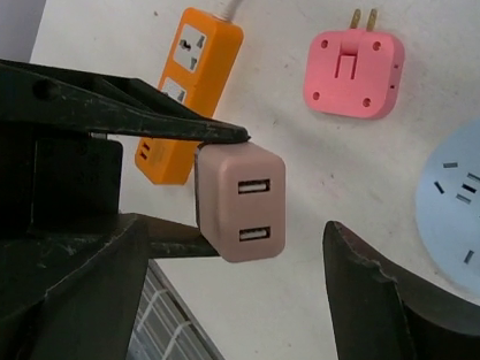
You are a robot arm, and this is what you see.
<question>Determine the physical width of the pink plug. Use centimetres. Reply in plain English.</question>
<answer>The estimated width of the pink plug is 6.7cm.</answer>
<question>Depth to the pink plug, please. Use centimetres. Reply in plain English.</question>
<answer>The depth of the pink plug is 29.9cm.</answer>
